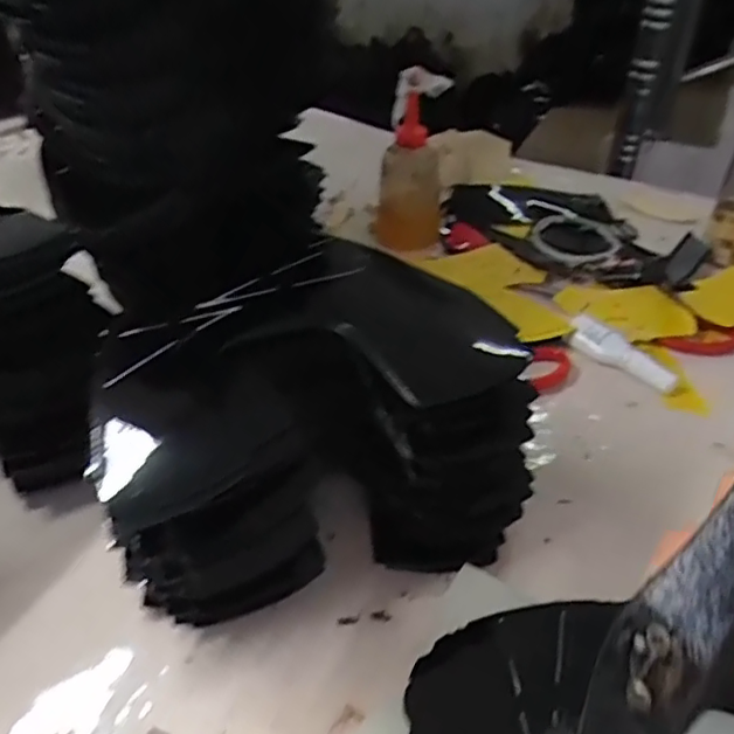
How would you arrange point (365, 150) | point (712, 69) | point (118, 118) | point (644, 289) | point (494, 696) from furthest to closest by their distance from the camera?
point (712, 69) > point (365, 150) > point (644, 289) > point (118, 118) > point (494, 696)

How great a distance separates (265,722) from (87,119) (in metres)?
0.351

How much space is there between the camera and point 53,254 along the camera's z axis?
39.3cm

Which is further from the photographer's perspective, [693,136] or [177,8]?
[693,136]

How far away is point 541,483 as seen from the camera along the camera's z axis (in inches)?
17.28

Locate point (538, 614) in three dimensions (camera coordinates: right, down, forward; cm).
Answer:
(8.7, 12.6, 34.4)

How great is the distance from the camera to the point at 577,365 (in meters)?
0.537

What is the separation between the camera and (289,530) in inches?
13.14

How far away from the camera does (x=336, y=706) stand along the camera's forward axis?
324 millimetres

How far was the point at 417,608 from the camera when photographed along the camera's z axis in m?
0.365

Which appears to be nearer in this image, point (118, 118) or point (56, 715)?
point (56, 715)

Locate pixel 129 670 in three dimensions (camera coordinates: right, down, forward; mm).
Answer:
(-118, 150, 334)

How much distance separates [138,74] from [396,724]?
37.8 centimetres

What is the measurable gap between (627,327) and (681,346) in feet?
0.146

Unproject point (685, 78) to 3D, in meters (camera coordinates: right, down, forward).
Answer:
(0.728, -0.658, 1.543)

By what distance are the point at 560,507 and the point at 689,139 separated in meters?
1.416

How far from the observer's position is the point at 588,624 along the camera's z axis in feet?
1.124

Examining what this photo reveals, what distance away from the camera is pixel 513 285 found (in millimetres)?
616

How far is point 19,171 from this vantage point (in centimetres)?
64.5

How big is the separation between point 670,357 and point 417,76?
1.071 feet

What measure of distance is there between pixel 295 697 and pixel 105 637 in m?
0.104

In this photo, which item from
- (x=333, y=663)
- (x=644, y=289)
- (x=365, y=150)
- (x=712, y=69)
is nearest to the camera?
(x=333, y=663)
